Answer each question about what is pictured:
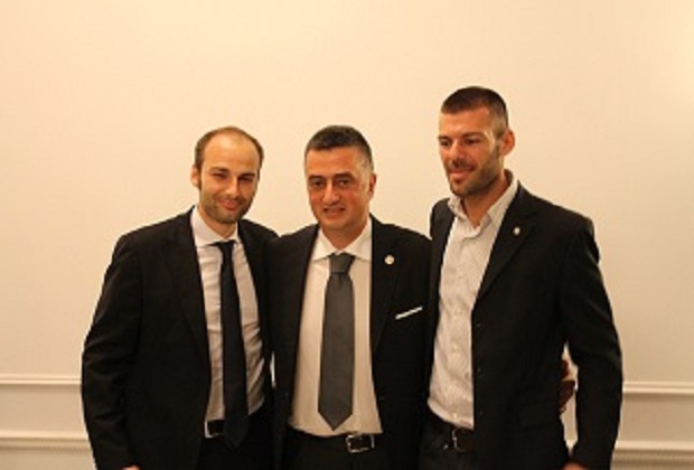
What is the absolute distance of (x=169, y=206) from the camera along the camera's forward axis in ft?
9.43

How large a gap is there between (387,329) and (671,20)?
1714mm

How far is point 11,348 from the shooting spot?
2.96 m

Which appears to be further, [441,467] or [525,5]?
[525,5]

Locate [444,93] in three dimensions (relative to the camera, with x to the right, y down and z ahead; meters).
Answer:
(0.40, -0.57, 2.71)

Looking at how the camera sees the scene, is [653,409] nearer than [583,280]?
No

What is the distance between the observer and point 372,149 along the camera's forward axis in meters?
2.74

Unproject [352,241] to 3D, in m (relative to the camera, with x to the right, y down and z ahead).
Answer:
(0.02, 0.02, 2.15)

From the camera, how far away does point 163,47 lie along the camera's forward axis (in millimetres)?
2838

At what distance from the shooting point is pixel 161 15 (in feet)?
9.30

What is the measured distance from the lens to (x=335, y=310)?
6.82 feet

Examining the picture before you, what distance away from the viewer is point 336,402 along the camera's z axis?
2.03 meters

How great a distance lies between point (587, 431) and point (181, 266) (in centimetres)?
129

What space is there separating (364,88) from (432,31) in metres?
0.36

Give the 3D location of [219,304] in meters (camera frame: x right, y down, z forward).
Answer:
(-0.40, 0.22, 2.12)

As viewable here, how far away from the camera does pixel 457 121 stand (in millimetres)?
1951

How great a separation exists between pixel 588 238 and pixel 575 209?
84 centimetres

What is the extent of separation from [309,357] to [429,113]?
1.17 metres

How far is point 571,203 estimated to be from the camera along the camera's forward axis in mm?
2676

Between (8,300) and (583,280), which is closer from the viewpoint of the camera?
(583,280)

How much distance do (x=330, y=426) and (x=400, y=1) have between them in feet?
5.59
